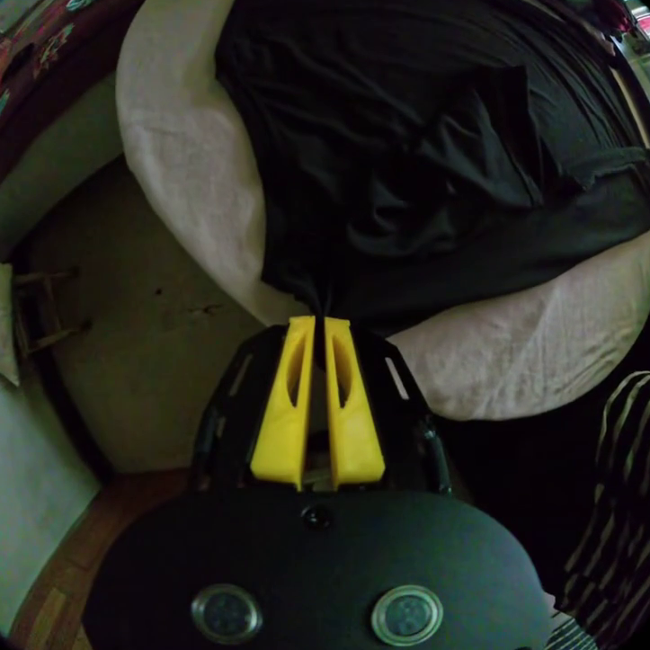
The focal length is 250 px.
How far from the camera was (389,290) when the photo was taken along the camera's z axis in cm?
20.9

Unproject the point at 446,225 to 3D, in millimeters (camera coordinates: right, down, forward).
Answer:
(105, -86, 194)

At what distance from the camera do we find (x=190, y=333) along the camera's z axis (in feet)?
3.584

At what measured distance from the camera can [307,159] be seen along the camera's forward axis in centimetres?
18.2

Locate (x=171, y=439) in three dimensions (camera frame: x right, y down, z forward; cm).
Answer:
(-86.8, 64.9, 118.8)

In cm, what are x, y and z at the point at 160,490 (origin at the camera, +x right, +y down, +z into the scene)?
(-88.4, 89.7, 101.3)

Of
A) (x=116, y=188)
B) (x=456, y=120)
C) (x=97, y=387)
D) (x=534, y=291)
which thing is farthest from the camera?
(x=97, y=387)

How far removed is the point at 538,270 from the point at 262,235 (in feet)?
0.925

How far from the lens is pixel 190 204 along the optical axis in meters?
0.189

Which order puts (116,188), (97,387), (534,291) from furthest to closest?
(97,387) → (116,188) → (534,291)

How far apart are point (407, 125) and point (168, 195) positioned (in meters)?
0.225

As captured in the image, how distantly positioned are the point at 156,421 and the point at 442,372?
1.484m

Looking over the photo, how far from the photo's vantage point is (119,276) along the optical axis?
3.262 ft

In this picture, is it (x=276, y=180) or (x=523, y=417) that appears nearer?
(x=276, y=180)

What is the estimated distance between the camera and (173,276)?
1024mm

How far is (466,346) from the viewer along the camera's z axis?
0.230 meters

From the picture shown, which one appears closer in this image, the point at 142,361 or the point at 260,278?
the point at 260,278

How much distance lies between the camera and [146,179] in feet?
0.589

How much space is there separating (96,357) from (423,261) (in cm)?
164.7

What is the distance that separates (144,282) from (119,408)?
0.773 meters

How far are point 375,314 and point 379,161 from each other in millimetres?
132

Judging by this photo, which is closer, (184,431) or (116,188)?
(116,188)

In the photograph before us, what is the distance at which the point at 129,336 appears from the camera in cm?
106.8
